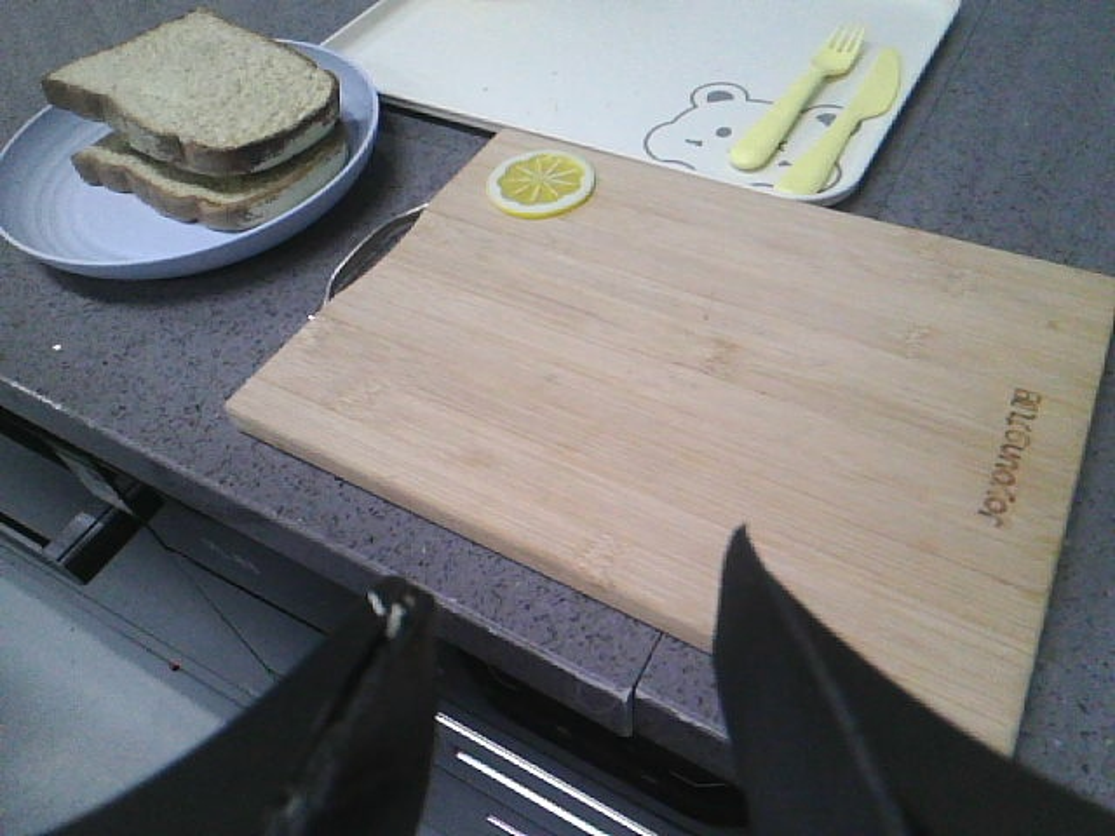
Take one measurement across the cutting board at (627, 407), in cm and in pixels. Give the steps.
Physical span ≈ 32.9 cm
Edges: (303, 327), (1067, 516)
Span in the image = √((1067 - 303)² + (516 - 327)²) = 787 px
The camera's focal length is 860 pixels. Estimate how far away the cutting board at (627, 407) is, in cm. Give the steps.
Depth = focal length · physical span / span in the image = 860 · 32.9 / 787 = 36.0 cm
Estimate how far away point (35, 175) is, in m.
0.516
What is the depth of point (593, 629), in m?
0.316
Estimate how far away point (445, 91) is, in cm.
56.8
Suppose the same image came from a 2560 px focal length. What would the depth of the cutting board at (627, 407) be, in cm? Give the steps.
Depth = focal length · physical span / span in the image = 2560 · 32.9 / 787 = 107.0 cm
